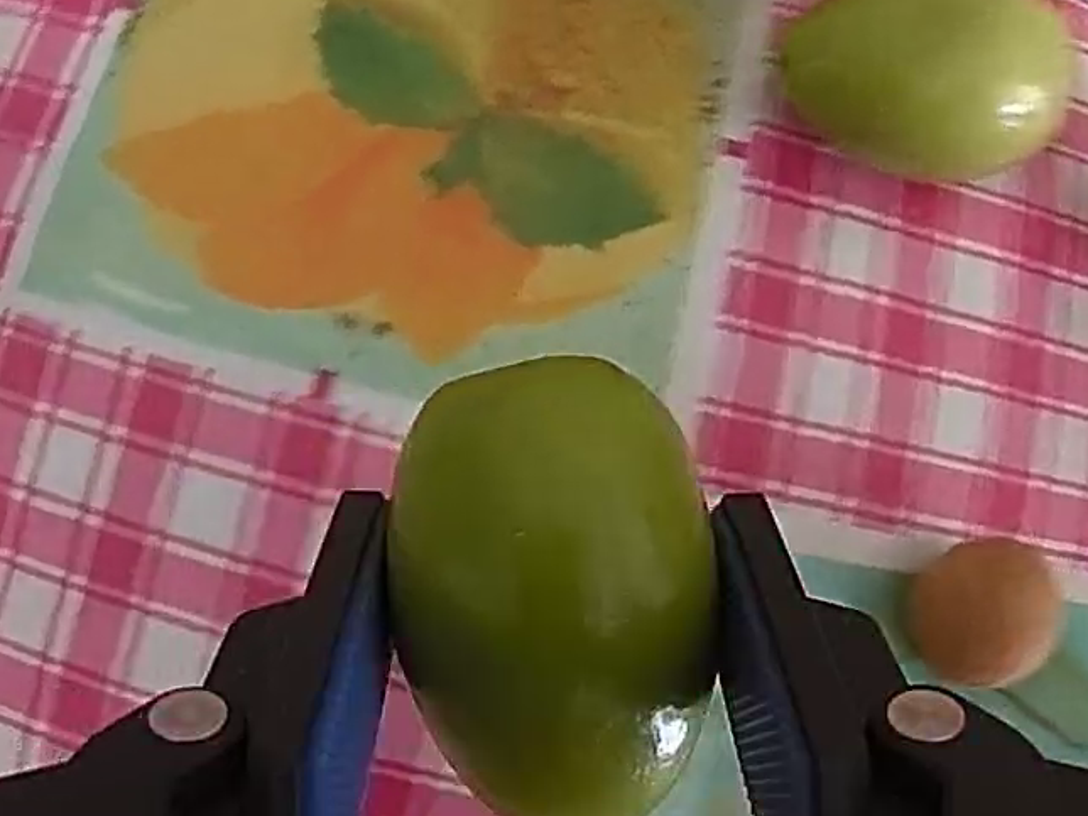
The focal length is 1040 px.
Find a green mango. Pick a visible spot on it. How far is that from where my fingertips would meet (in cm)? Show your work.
Where the fingertips would meet: pixel (541, 528), depth ~ 13.1 cm
Green mango: pixel (551, 590), depth ~ 9.6 cm
Ahead = object depth - fingertip depth = 9.6 - 13.1 = -3.5 cm
Right of the fingertips ~ 0.1 cm
Down from the fingertips ~ -0.3 cm
Total distance = sqrt(ahead**2 + right**2 + down**2) = sqrt((-3.5)**2 + 0.1**2 + (-0.3)**2) = 3.5 cm
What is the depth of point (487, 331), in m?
0.174
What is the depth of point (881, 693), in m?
0.082
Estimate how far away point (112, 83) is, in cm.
18.0
